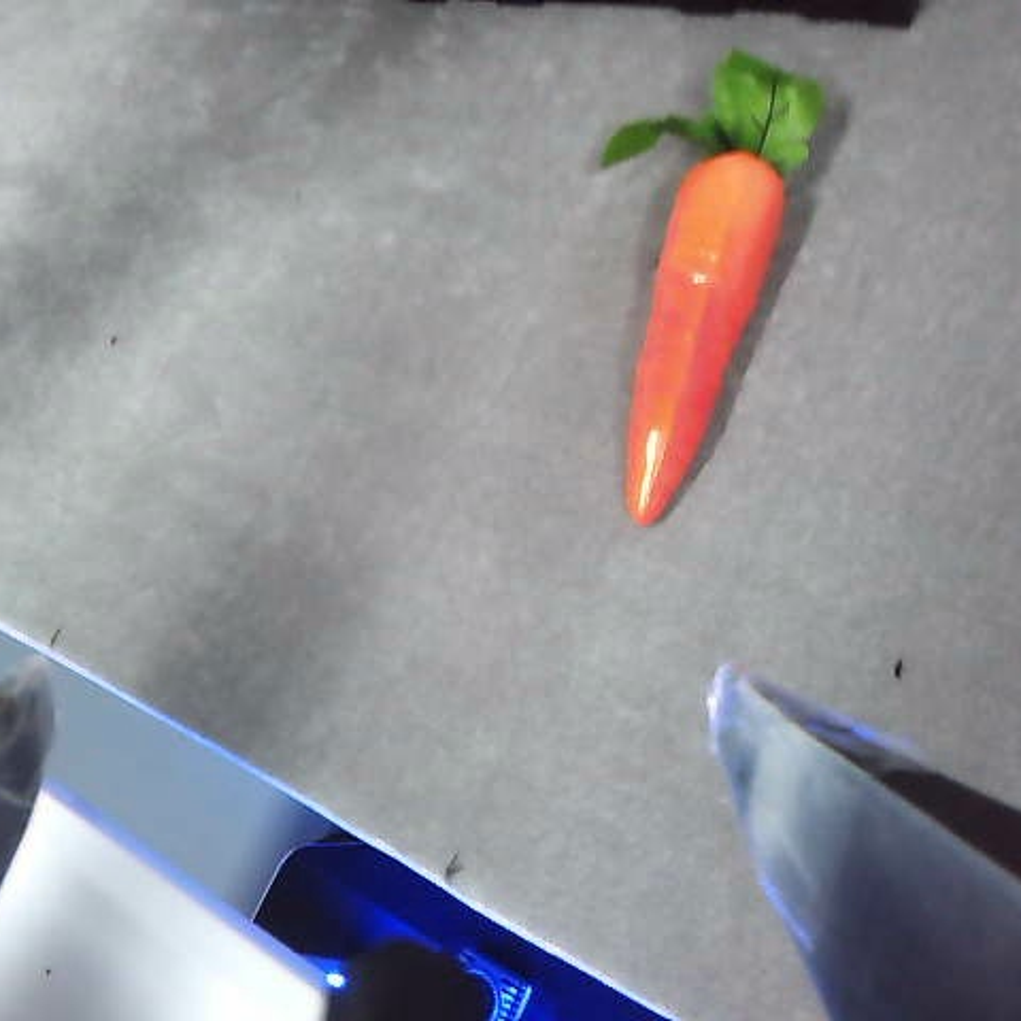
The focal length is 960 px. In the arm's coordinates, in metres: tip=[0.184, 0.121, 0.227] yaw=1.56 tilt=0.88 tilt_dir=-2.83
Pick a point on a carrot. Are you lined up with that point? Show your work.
Carrot: pixel (703, 300)
Where the gripper would land if lowered straight down: (622, 860)
Gap right in the picture ≈ 0.053 m
Gap up in the picture ≈ 0.186 m
Picture right, in the arm's axes = (cos(yaw), sin(yaw)) = (cos(1.56), sin(1.56)) = (0.011, 1.000)
Picture up, in the arm's axes = (-sin(yaw), cos(yaw)) = (-1.000, 0.011)
Move = gap right · picture right + gap up · picture up = 0.053 · (0.011, 1.000) + 0.186 · (-1.000, 0.011) = (-0.185, 0.055) m
Target = tip + move = (0.184, 0.121) + (-0.185, 0.055) = (-0.001, 0.176) m
Length of the move = √((-0.185)² + 0.055²) = 0.193 m
Lined up (within 0.02 m)? 0.193 ≥ 0.02, so no
